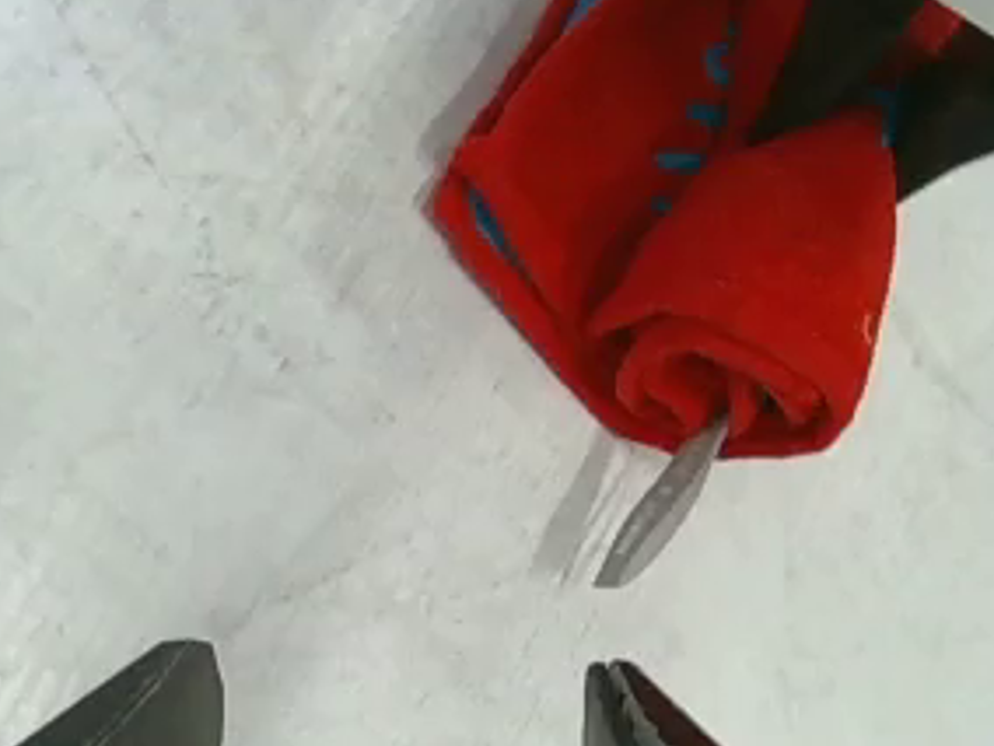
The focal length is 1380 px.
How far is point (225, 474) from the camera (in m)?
0.25
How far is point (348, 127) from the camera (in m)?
0.27
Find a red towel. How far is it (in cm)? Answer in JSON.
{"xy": [694, 274], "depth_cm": 27.7}
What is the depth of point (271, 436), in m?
0.26
